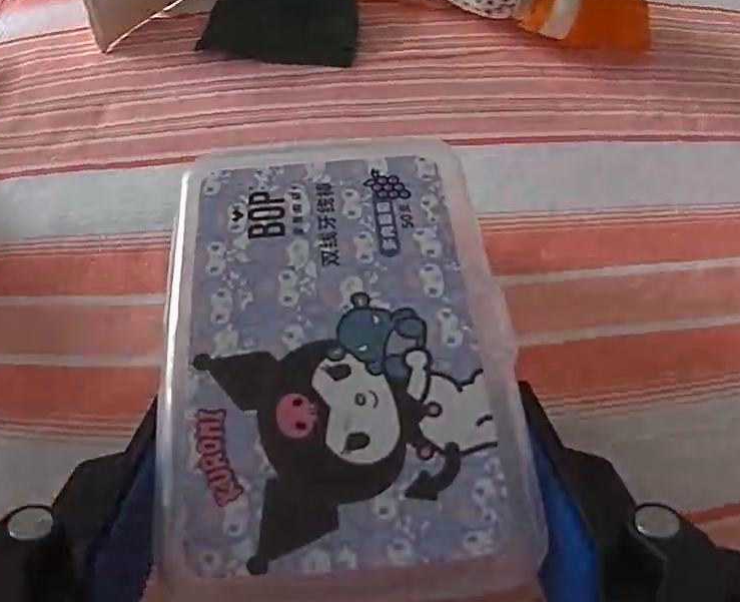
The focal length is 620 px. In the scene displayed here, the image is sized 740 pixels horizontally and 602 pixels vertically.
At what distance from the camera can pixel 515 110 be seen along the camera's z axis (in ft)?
0.59

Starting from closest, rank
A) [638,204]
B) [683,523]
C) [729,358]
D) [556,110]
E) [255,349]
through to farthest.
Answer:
[683,523] → [255,349] → [729,358] → [638,204] → [556,110]

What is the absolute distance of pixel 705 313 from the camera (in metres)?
0.14

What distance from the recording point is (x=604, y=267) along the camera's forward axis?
0.486ft

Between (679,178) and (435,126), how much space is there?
0.07 m

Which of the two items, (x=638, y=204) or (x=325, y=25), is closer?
(x=638, y=204)

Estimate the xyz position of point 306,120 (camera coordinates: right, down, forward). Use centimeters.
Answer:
(-1.8, -5.3, 17.7)

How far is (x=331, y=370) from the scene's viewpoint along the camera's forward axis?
98 mm

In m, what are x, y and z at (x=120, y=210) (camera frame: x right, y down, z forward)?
(-0.069, -0.024, 0.159)

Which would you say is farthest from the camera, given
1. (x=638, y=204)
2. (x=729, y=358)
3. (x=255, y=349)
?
(x=638, y=204)

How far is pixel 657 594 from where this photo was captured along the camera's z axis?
0.07m

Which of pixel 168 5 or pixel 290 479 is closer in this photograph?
pixel 290 479

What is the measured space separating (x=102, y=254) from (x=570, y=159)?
0.434ft

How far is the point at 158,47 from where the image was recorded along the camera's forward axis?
200 mm

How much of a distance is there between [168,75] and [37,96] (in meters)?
0.05

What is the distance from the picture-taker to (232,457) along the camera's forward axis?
0.09m

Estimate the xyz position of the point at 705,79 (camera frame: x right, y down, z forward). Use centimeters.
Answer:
(12.3, -7.8, 19.0)

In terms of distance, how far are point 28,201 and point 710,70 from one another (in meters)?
0.24

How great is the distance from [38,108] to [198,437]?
0.15m

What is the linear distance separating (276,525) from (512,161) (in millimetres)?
121

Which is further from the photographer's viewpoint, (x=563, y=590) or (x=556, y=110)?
(x=556, y=110)

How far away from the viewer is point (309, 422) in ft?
0.31

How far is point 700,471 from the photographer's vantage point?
119mm
